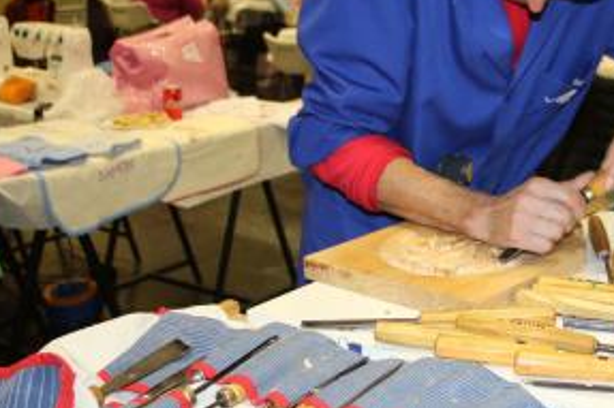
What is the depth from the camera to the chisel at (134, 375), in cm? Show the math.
Opposite edges: (93, 394), (186, 343)
Actual span parallel to the image plane ≈ 12.6 cm
Span in pixels = sqrt((186 - 93)^2 + (394 - 343)^2) = 106 px
Focal length ≈ 1040 px
Distance from the camera = focal length * actual span / span in pixels = 1040 * 12.6 / 106 = 123.6 cm
